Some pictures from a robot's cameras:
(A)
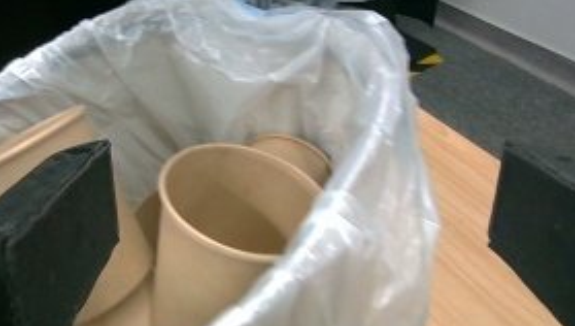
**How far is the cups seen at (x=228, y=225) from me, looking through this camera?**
22.4 cm

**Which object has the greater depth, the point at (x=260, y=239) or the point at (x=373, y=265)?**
the point at (x=260, y=239)

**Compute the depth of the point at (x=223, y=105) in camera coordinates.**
27.0 cm

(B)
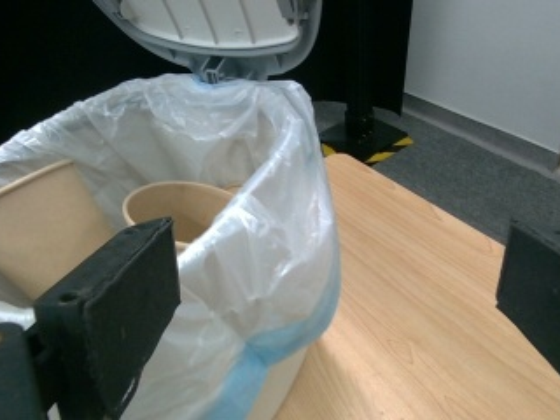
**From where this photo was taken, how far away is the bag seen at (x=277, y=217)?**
19.3 cm

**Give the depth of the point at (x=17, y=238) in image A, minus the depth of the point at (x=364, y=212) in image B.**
-44.7 cm

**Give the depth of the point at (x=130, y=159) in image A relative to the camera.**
29.7 cm

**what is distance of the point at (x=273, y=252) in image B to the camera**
18.6 cm

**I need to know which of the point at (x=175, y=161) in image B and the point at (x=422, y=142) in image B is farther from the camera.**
the point at (x=422, y=142) in image B

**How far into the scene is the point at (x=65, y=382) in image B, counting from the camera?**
6.3 cm

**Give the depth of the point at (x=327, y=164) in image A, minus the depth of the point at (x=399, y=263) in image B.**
-16.6 cm

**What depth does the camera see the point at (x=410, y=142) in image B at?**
163.0 cm

